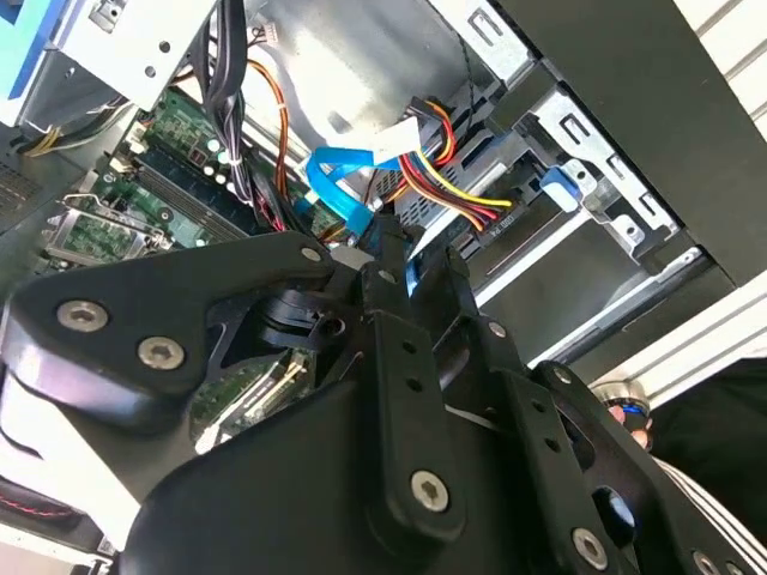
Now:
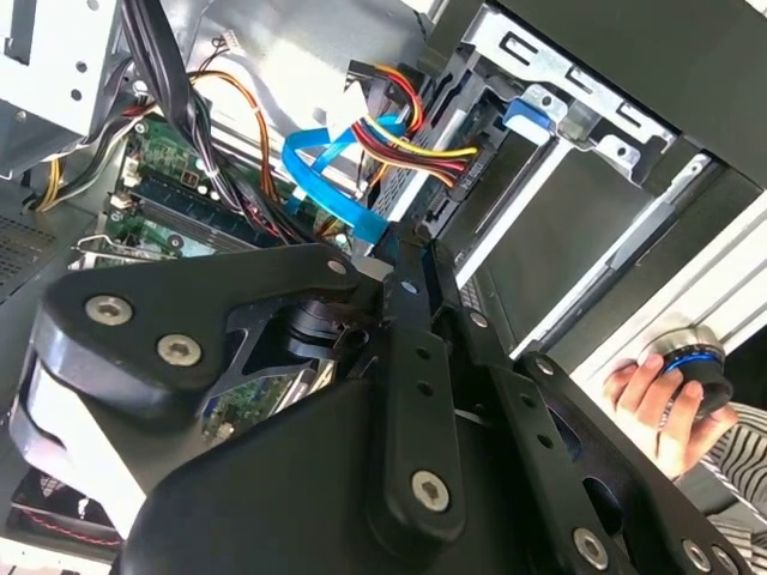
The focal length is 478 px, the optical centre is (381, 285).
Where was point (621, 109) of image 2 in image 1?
[643, 197]
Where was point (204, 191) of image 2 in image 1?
[210, 172]
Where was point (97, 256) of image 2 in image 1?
[80, 214]
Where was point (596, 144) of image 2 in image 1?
[610, 219]
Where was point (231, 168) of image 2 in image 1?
[252, 160]
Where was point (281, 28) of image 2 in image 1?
[321, 32]
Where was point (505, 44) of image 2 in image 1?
[564, 123]
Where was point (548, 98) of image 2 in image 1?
[582, 173]
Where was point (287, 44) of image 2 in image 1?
[323, 49]
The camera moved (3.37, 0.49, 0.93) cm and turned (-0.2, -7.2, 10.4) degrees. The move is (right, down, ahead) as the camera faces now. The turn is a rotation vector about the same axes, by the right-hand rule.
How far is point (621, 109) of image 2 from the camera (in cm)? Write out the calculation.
Same point in image 1: (643, 197)
Lens distortion: small
With the camera's turn undone = (643, 197) rotated by (0.2, 7.2, -10.4) degrees = (704, 133)
Parallax in x = 704 - 621 = 83 px
Pixels from centre = 704 - 381 = 323 px
Depth = (focal length * move right - pixels from centre * move ahead) / parallax = (478 * 3.37 - 323 * 0.93) / 83 = (1610.86 - 300.39) / 83 = 1310.47 / 83 = 15.8 cm
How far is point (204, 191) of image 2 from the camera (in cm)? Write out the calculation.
Same point in image 1: (210, 172)
Lens distortion: small
With the camera's turn undone = (210, 172) rotated by (0.2, 7.2, -10.4) degrees = (258, 201)
Parallax in x = 258 - 204 = 54 px
Pixels from centre = 258 - 381 = -123 px
Depth = (focal length * move right - pixels from centre * move ahead) / parallax = (478 * 3.37 - (-123) * 0.93) / 54 = (1610.86 - (-114.39)) / 54 = 1725.25 / 54 = 31.9 cm
